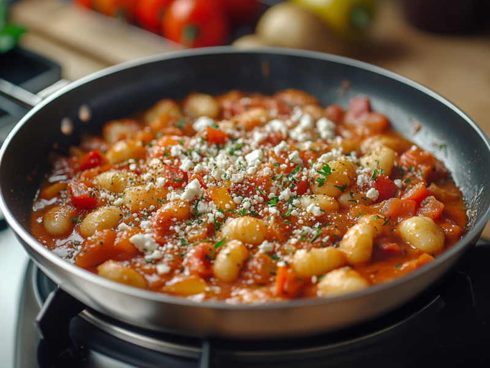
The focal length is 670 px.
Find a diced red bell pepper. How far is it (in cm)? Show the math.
Location: (417, 159)
Edge pixels: (400, 157), (435, 162)
Apparent size = √((435 − 400)² + (162 − 157)²) = 35 px
Physical size ≈ 2.1 cm
Distance = focal length × physical size ÷ apparent size = 670 × 2.1 ÷ 35 = 40.2 cm
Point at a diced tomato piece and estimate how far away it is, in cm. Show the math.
Location: (168, 219)
Edge pixels: (151, 235), (186, 202)
Apparent size = √((186 − 151)² + (235 − 202)²) = 48 px
Physical size ≈ 2.6 cm
Distance = focal length × physical size ÷ apparent size = 670 × 2.6 ÷ 48 = 36.3 cm
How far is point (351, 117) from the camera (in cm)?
44.8
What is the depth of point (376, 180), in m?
0.380
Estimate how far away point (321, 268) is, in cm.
33.2
